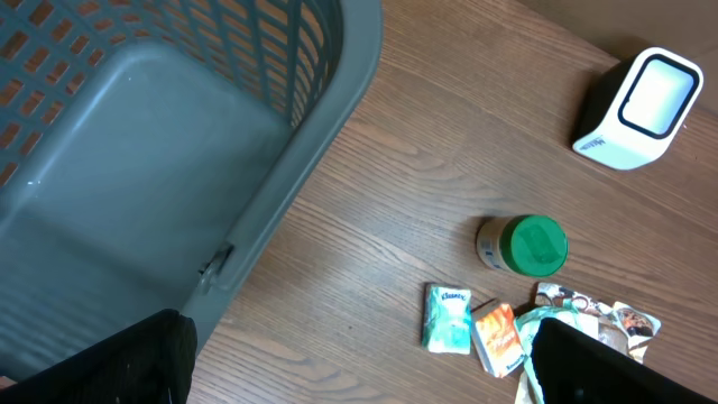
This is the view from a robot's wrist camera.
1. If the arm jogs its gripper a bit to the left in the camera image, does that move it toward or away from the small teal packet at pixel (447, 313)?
Away from
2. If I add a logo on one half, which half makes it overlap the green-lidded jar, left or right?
Right
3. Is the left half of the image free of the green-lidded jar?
Yes
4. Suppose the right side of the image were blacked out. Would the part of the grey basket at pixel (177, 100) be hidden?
No
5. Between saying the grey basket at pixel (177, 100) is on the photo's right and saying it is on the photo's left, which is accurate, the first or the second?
The second
